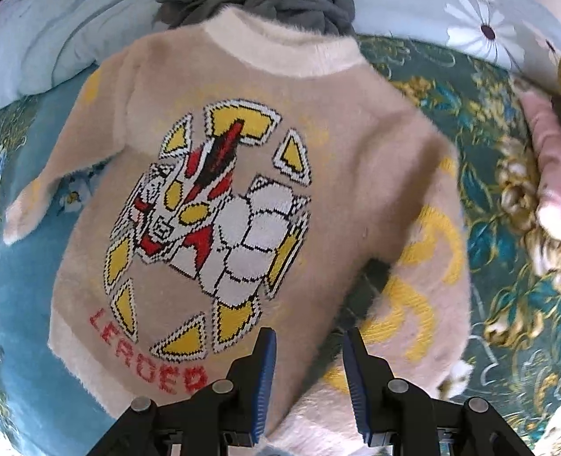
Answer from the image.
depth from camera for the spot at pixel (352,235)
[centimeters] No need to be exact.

roughly 23cm

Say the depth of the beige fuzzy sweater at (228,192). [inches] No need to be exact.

roughly 10in

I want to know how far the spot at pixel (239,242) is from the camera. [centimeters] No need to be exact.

roughly 24cm

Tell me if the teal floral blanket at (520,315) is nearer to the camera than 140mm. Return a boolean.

false

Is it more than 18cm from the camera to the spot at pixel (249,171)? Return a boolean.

true

